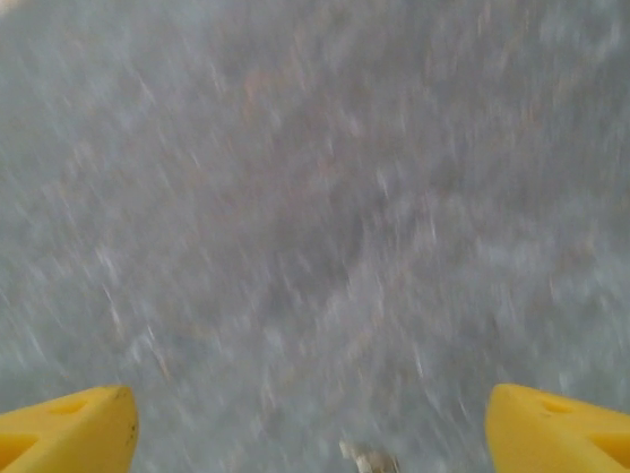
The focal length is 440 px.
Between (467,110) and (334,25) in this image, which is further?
(334,25)

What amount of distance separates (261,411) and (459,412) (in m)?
0.103

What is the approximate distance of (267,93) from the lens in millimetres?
288

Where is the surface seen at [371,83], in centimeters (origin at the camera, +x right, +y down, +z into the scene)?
(3.4, -9.2, 26.4)

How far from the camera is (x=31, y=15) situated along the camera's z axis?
0.394 m

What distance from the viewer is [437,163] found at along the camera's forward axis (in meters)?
0.240

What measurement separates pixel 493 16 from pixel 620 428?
0.241 meters

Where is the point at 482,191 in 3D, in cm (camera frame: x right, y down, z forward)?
(8.6, -2.3, 22.9)

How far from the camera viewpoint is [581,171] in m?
0.216

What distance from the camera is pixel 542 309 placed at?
0.679ft

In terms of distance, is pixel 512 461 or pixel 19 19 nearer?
pixel 512 461

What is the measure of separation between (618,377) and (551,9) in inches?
7.48

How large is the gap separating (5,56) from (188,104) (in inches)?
8.73

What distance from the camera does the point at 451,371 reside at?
0.213m

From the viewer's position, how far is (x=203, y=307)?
0.873 feet

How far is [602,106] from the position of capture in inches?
8.64

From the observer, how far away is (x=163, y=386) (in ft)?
0.860

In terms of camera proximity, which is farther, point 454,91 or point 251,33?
point 251,33

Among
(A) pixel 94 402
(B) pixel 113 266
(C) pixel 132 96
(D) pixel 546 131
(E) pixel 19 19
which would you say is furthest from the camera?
(E) pixel 19 19

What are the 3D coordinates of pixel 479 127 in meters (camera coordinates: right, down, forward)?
(0.088, -0.058, 0.237)

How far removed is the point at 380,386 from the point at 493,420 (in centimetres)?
13.4

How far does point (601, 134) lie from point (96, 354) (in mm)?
316

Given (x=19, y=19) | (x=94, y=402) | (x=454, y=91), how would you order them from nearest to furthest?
(x=94, y=402)
(x=454, y=91)
(x=19, y=19)
